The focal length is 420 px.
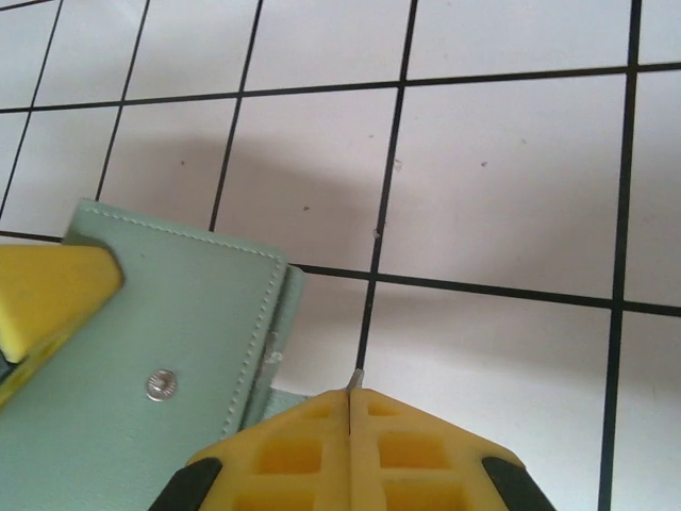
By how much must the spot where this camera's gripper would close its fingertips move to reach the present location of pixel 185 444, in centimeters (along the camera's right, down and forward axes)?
(-4.7, 1.9, 2.9)

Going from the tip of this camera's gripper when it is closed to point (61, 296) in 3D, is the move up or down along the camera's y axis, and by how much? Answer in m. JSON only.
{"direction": "up", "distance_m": 0.024}

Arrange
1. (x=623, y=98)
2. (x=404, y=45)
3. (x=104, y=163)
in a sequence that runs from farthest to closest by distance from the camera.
(x=104, y=163), (x=404, y=45), (x=623, y=98)

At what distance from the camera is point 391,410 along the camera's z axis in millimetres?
80

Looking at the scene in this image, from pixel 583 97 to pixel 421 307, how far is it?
115 millimetres

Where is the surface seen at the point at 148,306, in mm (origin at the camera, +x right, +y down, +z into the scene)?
(-61, 15, 134)

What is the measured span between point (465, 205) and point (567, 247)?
0.149 feet

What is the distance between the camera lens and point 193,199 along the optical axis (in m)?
0.25

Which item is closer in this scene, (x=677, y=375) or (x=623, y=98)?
(x=677, y=375)

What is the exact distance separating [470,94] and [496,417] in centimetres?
14.6

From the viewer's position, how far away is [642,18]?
0.18m

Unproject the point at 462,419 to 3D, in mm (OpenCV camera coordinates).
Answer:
(51, 66, 173)

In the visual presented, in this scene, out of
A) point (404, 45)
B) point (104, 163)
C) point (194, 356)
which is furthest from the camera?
point (104, 163)

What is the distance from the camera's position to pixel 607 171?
0.562 ft

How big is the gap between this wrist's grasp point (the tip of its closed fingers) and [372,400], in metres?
0.01

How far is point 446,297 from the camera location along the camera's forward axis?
185 mm

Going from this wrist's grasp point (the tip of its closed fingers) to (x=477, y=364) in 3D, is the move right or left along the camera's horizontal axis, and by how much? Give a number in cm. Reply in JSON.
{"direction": "right", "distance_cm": 5.5}

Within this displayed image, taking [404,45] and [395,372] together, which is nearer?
[395,372]

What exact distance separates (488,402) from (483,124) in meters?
0.12

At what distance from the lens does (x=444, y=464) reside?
6.6cm

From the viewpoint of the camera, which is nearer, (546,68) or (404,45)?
(546,68)

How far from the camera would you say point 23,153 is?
320 millimetres

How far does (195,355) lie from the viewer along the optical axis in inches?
5.04

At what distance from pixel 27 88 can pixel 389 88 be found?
30.6 centimetres

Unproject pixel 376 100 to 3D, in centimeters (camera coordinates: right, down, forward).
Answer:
(1.9, -8.2, 21.7)

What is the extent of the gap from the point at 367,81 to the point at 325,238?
0.09 metres

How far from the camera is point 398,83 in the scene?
214 mm
